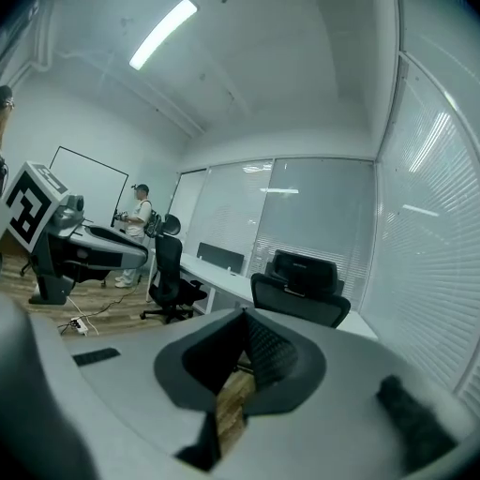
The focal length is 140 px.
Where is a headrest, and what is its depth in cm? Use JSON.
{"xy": [305, 274], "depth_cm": 59.0}
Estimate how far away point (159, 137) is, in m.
2.398
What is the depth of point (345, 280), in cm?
120.5
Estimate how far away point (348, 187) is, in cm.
133.6
